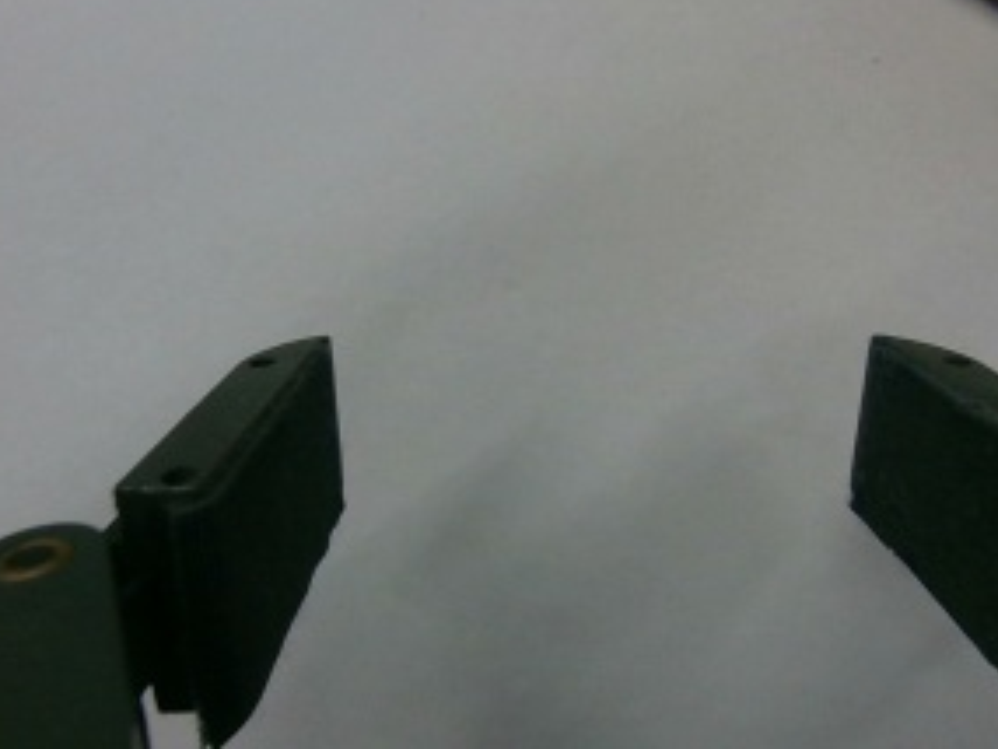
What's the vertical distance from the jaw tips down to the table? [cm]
approximately 1.8 cm
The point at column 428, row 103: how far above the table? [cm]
approximately 0.0 cm
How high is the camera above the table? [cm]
approximately 12.3 cm
